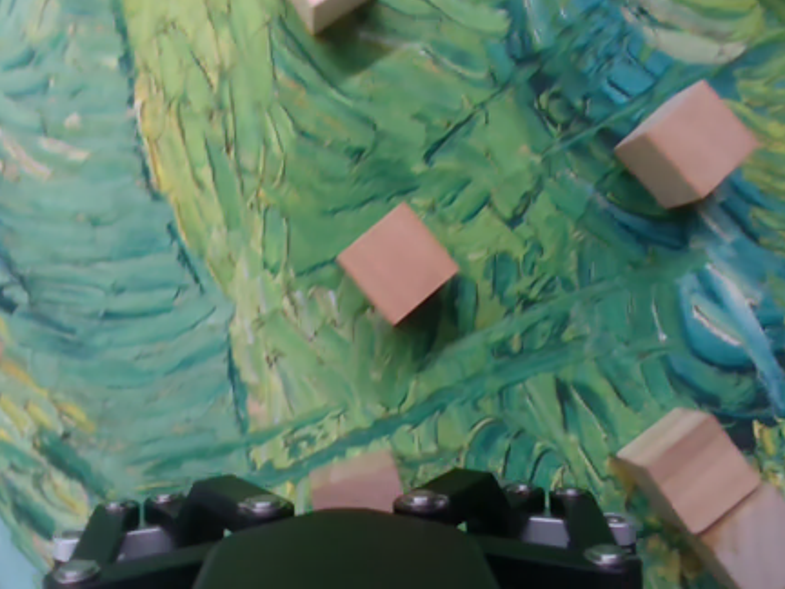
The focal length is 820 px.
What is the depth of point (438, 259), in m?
0.276
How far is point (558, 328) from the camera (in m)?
0.307
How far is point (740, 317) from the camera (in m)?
0.311
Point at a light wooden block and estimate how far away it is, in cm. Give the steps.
Position in the image: (685, 464)
Endpoints: (650, 499), (728, 439)
Size in the image = sqrt((728 - 650)^2 + (499 - 439)^2) = 98 px
True size ≈ 3.3 cm
Depth = focal length * true size / size in the image = 820 * 3.3 / 98 = 27.6 cm
